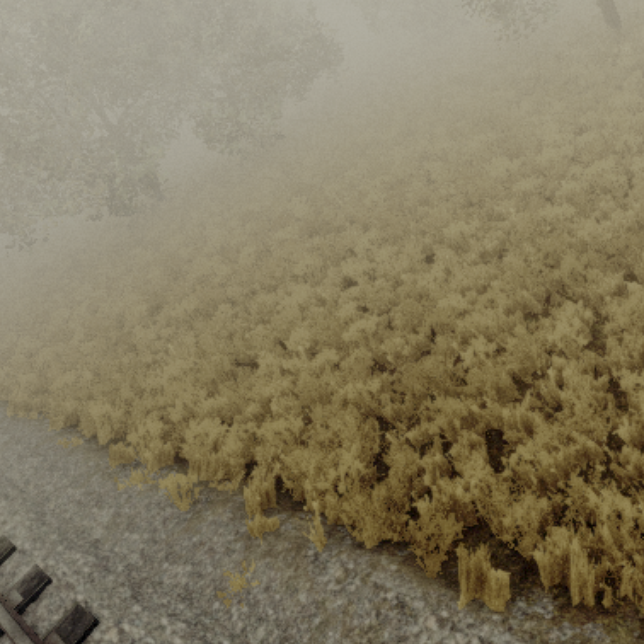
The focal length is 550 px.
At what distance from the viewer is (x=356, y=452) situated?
20.0ft

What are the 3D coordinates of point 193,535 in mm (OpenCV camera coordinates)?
(-1361, 2250, 6346)

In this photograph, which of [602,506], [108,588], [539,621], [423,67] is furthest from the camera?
[423,67]

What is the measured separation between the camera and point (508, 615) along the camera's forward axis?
4143 mm

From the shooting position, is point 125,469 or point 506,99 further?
point 506,99

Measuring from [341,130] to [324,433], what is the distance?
62.2ft

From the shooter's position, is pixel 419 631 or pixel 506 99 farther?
pixel 506 99

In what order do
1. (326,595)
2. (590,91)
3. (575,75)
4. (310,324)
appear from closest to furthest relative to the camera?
(326,595) < (310,324) < (590,91) < (575,75)

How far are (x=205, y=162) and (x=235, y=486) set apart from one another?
29.6 meters

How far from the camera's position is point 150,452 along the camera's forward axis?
7.93 m

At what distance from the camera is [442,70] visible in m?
23.0

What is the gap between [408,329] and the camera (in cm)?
804

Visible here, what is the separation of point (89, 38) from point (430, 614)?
25.3 meters

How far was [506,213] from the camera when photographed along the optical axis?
9.45m

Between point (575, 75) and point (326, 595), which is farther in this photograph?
point (575, 75)

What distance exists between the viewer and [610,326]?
227 inches

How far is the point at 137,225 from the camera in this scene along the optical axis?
23.7m

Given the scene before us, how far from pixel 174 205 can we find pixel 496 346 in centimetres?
2070

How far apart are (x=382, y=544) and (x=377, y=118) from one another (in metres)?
18.3

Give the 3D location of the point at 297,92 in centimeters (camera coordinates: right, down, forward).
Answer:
(-123, -1166, 2644)

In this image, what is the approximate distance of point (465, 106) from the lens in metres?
15.4

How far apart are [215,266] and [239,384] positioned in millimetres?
6014

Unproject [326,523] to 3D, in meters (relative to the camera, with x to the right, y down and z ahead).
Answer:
(0.07, 2.01, 5.88)
